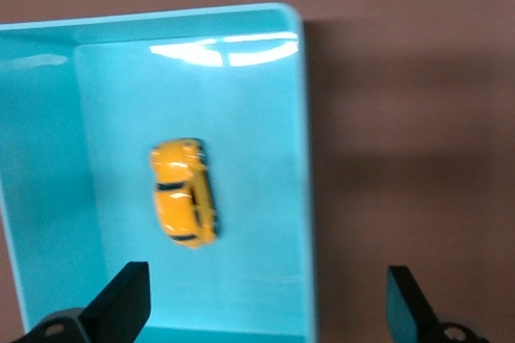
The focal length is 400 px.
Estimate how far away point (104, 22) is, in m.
0.274
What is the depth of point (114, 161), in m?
0.403
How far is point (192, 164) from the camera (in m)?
0.366
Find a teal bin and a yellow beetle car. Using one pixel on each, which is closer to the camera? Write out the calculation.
Teal bin: at (79, 96), depth ~ 39.4 cm
Yellow beetle car: at (183, 200), depth ~ 35.8 cm
Depths: 35.8 < 39.4
Closer to the camera: yellow beetle car
